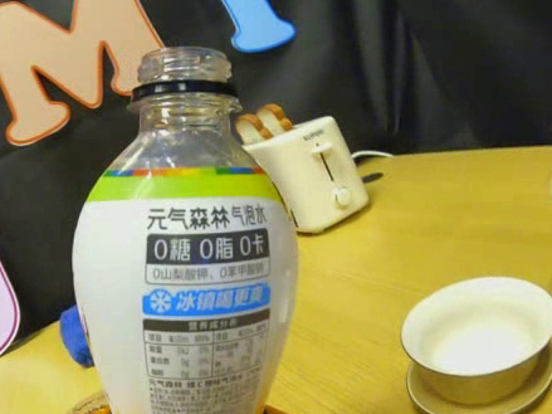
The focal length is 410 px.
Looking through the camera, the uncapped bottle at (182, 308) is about 8 centimeters away.
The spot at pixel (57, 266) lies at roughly 63 centimeters from the camera.
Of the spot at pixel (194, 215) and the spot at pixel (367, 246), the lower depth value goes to the spot at pixel (194, 215).
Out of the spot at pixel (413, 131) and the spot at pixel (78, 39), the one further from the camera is the spot at pixel (413, 131).
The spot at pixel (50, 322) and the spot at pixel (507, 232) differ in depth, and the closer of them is the spot at pixel (507, 232).
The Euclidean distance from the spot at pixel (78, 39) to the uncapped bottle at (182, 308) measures 75 centimeters.
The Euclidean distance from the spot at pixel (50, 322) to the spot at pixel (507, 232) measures 73 centimeters.
